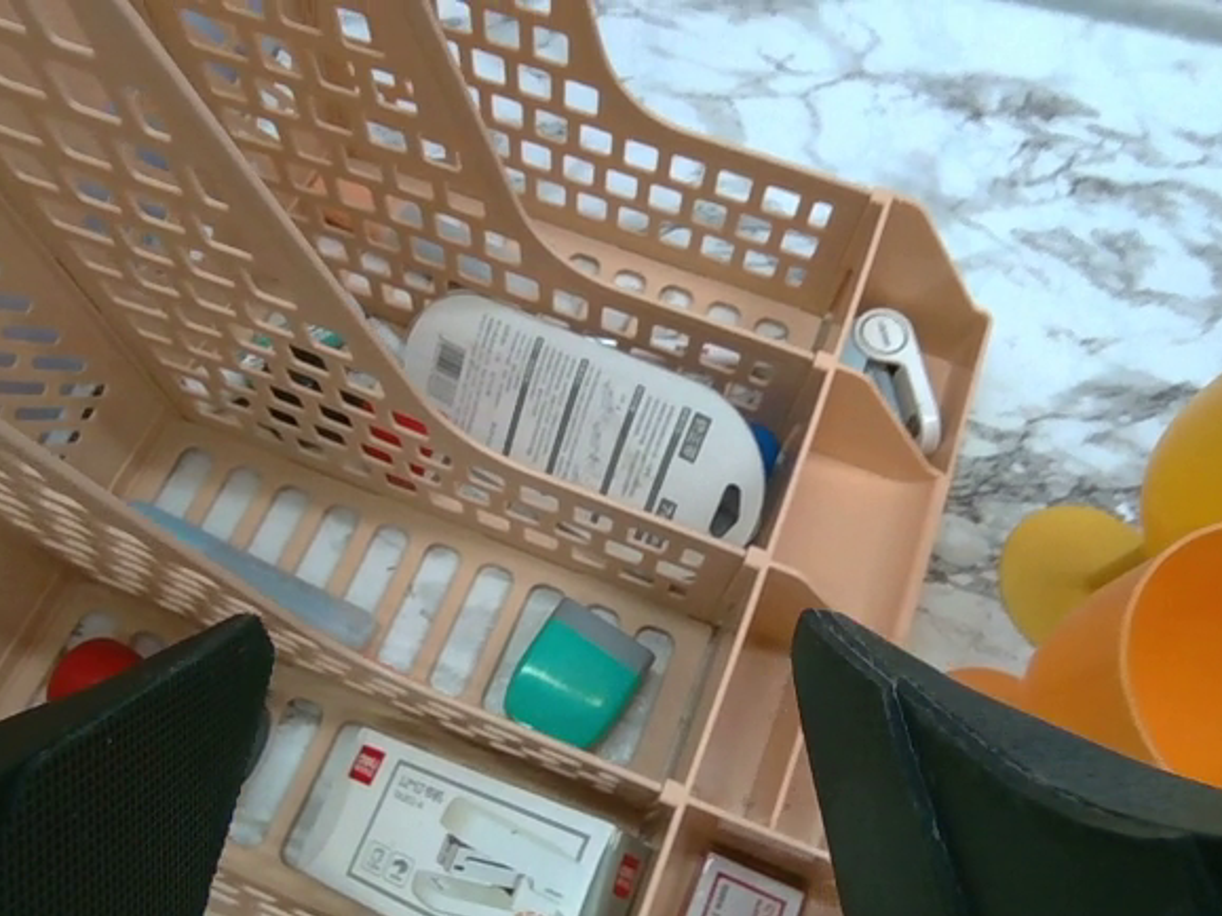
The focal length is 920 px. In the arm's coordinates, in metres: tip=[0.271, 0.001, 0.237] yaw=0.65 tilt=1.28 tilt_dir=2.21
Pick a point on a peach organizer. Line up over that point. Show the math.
Peach organizer: pixel (60, 220)
Spot straight below the gripper: (532, 790)
Offset right in the image ≈ -0.144 m
Offset up in the image ≈ 0.150 m
Image right, in the arm's axes = (cos(yaw), sin(yaw)) = (cos(0.65), sin(0.65)) = (0.796, 0.605)
Image up, in the arm's axes = (-sin(yaw), cos(yaw)) = (-0.605, 0.796)
Move = offset right × image right + offset up × image up = -0.144 × (0.796, 0.605) + 0.150 × (-0.605, 0.796) = (-0.205, 0.032) m
Target = tip + move = (0.271, 0.001) + (-0.205, 0.032) = (0.066, 0.033) m
Distance to move = √((-0.205)² + 0.032²) = 0.207 m
Lined up to begin with (within 0.02 m)? 0.207 ≥ 0.02, so no
